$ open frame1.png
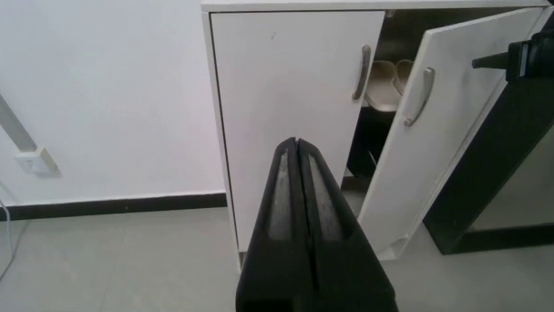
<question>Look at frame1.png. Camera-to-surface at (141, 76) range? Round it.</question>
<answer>~27 in</answer>
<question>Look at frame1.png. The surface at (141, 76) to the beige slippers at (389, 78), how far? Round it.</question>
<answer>~22 in</answer>
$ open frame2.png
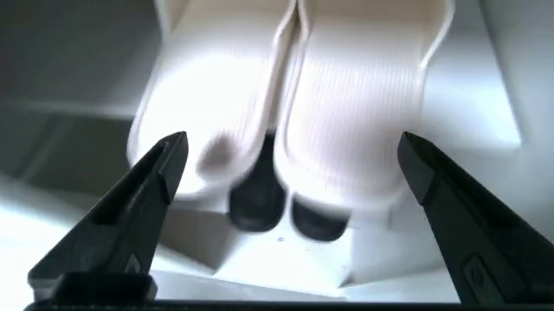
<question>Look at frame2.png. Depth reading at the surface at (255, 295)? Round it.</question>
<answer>~19 in</answer>
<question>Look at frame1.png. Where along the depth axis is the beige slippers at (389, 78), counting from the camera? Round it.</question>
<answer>~24 in</answer>
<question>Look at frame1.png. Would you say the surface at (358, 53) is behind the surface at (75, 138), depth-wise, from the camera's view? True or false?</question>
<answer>False</answer>
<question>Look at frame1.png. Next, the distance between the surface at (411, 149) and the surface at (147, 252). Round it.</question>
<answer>~31 in</answer>
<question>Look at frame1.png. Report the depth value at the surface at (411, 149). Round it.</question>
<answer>~20 in</answer>
